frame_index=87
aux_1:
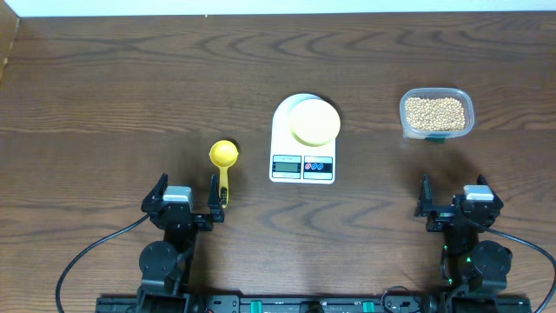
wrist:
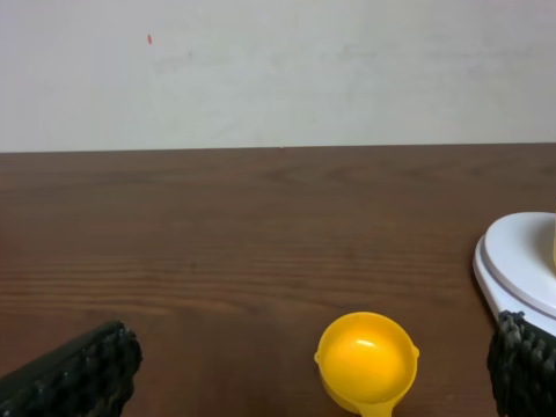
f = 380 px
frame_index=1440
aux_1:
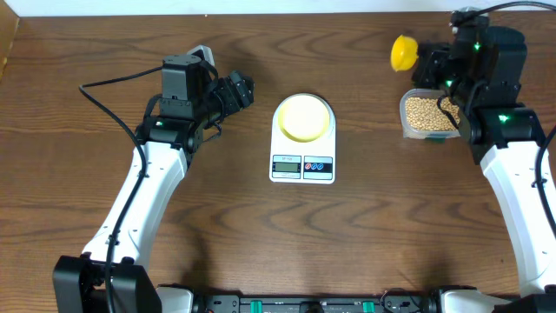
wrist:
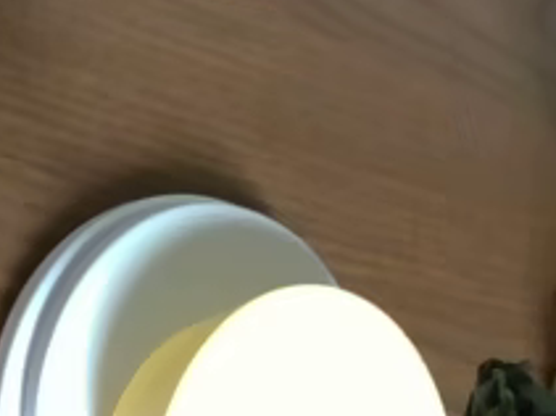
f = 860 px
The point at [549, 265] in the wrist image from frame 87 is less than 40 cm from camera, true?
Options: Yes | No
Yes
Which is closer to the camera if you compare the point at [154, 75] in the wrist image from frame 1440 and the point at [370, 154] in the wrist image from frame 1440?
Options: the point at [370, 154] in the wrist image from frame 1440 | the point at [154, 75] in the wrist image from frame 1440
the point at [154, 75] in the wrist image from frame 1440
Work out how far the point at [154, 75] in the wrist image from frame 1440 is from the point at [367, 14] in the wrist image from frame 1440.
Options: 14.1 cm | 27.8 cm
14.1 cm
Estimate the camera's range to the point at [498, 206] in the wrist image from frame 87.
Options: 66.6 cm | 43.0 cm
43.0 cm
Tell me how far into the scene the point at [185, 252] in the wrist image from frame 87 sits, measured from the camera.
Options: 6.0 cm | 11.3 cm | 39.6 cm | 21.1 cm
39.6 cm
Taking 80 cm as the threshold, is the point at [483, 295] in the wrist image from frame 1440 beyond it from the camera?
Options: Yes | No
No
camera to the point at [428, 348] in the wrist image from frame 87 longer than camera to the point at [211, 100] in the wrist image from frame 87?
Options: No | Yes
No
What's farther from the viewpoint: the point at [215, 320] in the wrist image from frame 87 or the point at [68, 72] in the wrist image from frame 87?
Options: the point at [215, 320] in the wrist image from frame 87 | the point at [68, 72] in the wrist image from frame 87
the point at [68, 72] in the wrist image from frame 87
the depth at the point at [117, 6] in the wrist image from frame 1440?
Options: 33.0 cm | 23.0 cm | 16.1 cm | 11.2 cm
33.0 cm
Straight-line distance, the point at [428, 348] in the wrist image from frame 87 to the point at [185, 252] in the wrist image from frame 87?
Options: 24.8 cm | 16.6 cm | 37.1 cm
24.8 cm
